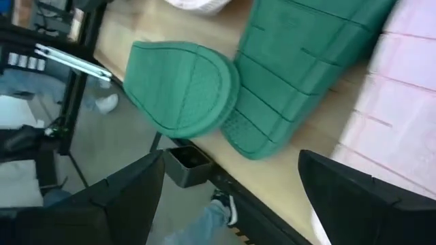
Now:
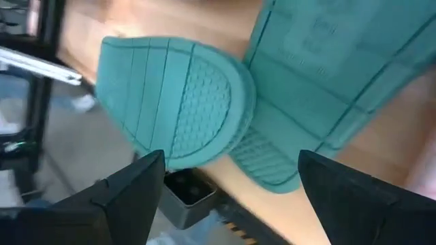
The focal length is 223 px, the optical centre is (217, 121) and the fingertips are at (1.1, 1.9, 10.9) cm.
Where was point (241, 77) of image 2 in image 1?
[229, 70]
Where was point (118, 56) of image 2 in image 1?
[144, 55]
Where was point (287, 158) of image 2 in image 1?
[259, 130]
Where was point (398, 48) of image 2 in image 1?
[322, 51]
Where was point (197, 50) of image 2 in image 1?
[200, 50]
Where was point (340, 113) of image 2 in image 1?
[290, 95]
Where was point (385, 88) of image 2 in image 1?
[316, 77]
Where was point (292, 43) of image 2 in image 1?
[263, 47]
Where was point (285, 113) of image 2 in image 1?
[258, 96]
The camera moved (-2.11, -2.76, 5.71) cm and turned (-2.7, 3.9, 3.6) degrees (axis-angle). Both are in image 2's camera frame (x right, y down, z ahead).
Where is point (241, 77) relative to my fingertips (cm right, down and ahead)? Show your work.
In image 1: (229, 70)
Lens distortion: small
Without the rotation = (229, 70) rotated by (2.7, -3.9, -3.6) degrees = (210, 59)
Disparity in x = 210 - 241 = -31 px
Pixels from centre = 210 - 217 = -7 px
Depth = (focal length * move right - pixels from centre * move ahead) / disparity = (223 * (-2.11) - (-7) * 5.71) / (-31) = (-470.53 - (-39.97)) / (-31) = -430.56 / (-31) = 13.9 cm
Right of the camera = (x - centre x) * depth / focal length = (241 - 217) * 13.9 / 223 = 1.5 cm
Down from the camera = (y - centre y) * depth / focal length = (77 - 121) * 13.9 / 223 = -2.7 cm
From the fingertips = (right, down, depth) - fingertips = (1.5, -2.7, 13.9) - (1.1, 1.9, 10.9) = (0.4, -4.6, 3.0) cm
Is that point where the fingertips would close? no
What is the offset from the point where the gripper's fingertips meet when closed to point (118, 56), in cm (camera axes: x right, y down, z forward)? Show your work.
In image 1: (144, 55)
Lens distortion: small
Without the rotation = (144, 55) rotated by (2.7, -3.9, -3.6) degrees = (121, 47)
Disparity in y = 47 - 56 = -9 px, too small to triangulate
Depth ~ 21.8 cm
Right of the camera ~ -9.8 cm
Down from the camera ~ -6.5 cm
From the fingertips = (right, down, depth) - fingertips = (-9.8, -6.5, 21.8) - (1.1, 1.9, 10.9) = (-10.9, -8.4, 10.9) cm
Is that point where the fingertips would close? no
